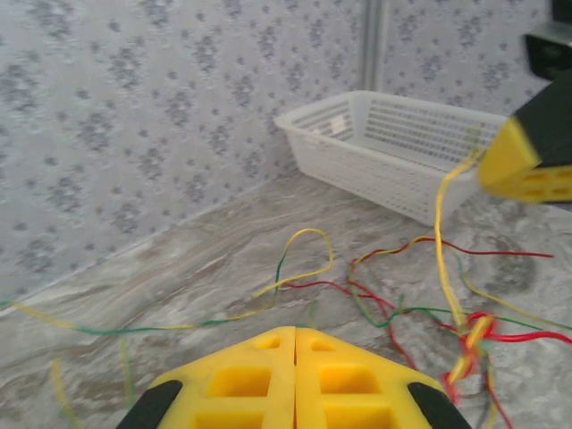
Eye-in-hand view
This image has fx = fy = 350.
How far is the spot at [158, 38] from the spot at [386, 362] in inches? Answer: 19 inches
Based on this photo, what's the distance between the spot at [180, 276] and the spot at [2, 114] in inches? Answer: 10 inches
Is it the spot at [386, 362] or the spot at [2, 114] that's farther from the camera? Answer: the spot at [2, 114]
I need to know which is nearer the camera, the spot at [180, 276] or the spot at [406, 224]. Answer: the spot at [180, 276]
